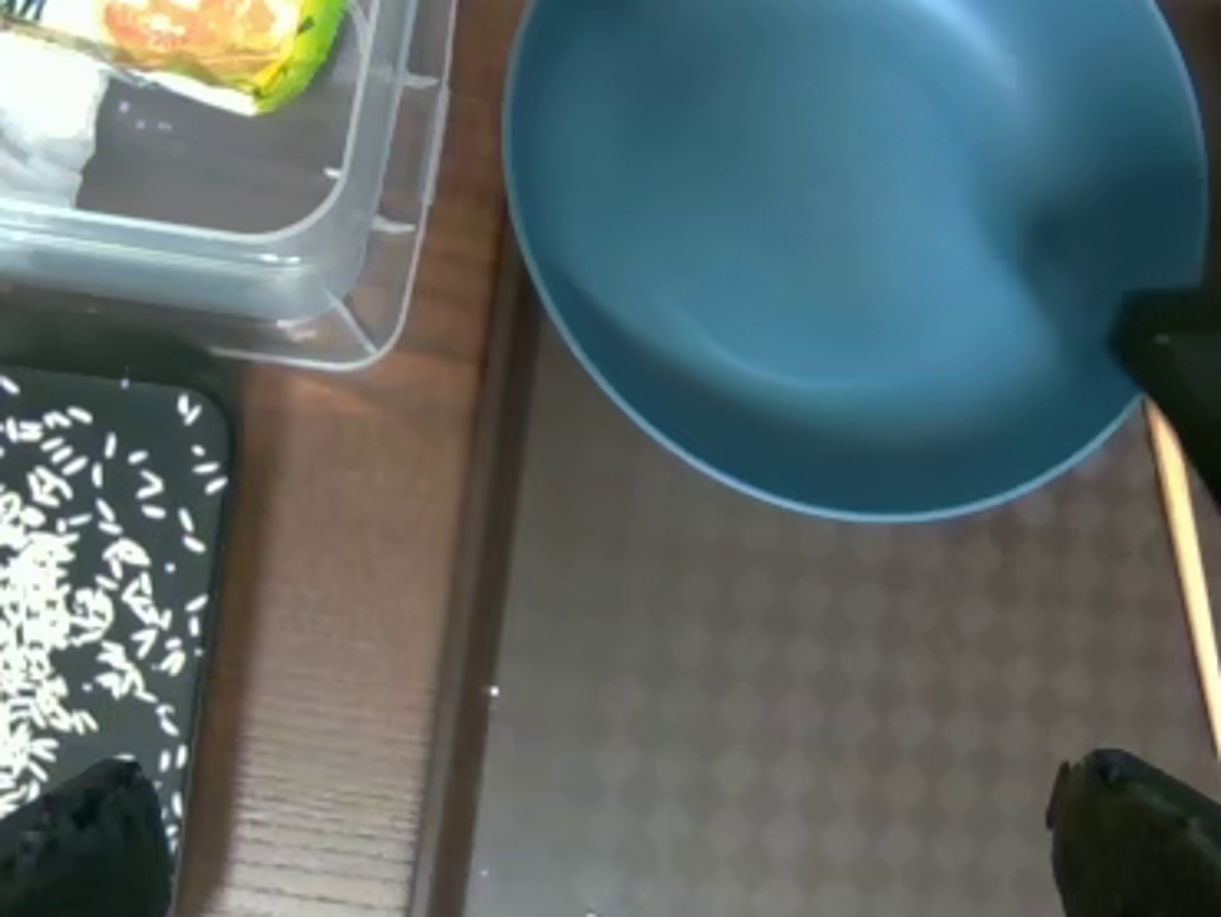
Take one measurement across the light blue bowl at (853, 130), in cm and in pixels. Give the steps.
True span ~ 19.8 cm
Edge pixels: (509, 179), (1206, 179)
Span in pixels = 1206 - 509 = 697 px
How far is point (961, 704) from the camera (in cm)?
32.8
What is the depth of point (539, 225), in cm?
29.1
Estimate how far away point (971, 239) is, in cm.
34.3
